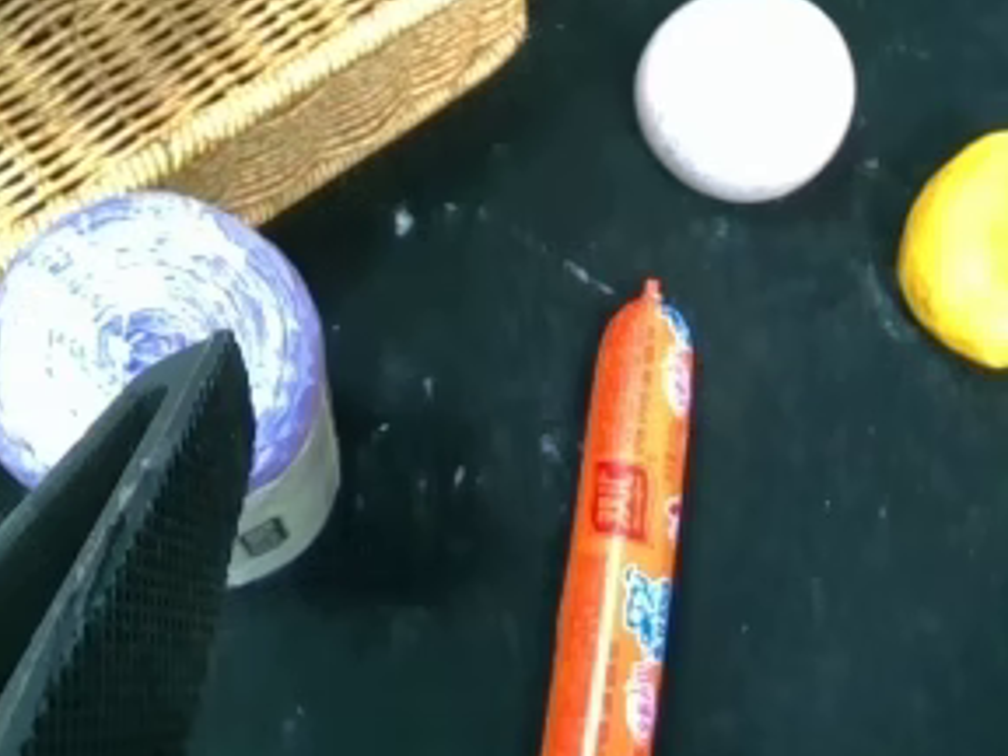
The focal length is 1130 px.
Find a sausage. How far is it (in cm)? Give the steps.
Location: (603, 715)
Edge pixels: (561, 599), (665, 612)
Span in pixels = sqrt((665 - 561)^2 + (612 - 599)^2) = 105 px
Actual span: about 2.8 cm
Distance from the camera = focal length * actual span / span in pixels = 1130 * 2.8 / 105 = 30.1 cm
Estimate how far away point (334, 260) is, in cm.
33.9
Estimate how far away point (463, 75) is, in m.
0.353
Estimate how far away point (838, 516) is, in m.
0.350
